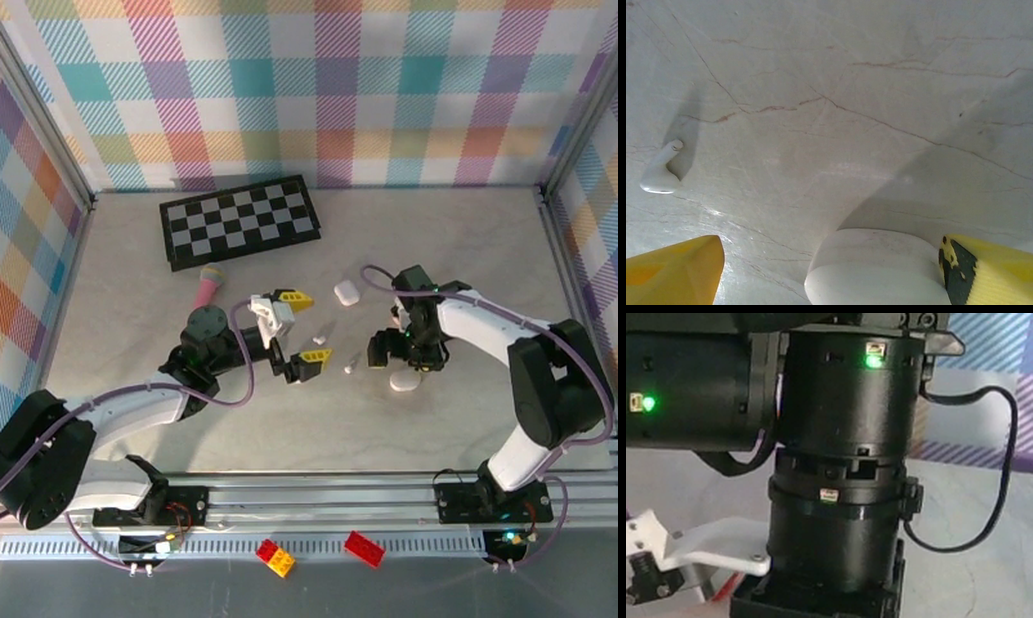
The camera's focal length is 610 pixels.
Identify the one closer to the camera: the spot at (776, 431) or the spot at (734, 315).
=> spot at (734, 315)
Looking at this photo, what's the depth of the spot at (740, 610)? (in centimetres) Round it.
=> 23
distance from camera to the spot at (898, 410)? (in centimetres) Round it.
=> 24
what is distance of the spot at (936, 544) to the camera
(in centimetres) Round it.
=> 52
Can you tell me whether the spot at (956, 515) or the spot at (629, 547) is closer to the camera?
=> spot at (629, 547)
Taking depth into account, what's the distance between the spot at (734, 315) and the spot at (776, 431)? (in centimetres) Round it.
=> 5
Any idea how far the spot at (956, 515) is from the spot at (936, 544)? (in centimetres) Round it.
=> 5
How far off is the spot at (898, 410) from the spot at (740, 610)? (in centimetres) Round it.
=> 10
